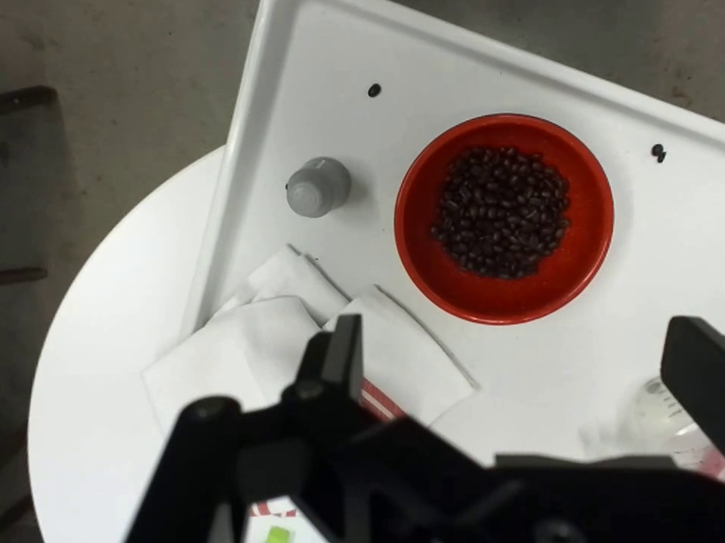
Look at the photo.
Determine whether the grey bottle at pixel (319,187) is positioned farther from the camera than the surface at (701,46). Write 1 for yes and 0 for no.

0

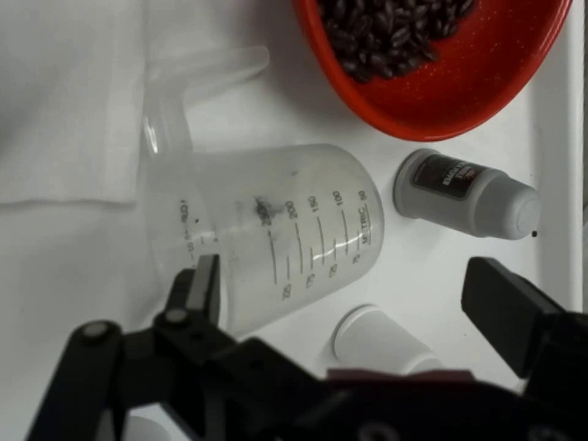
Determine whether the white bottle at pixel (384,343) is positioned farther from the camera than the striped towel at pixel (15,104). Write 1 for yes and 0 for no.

1

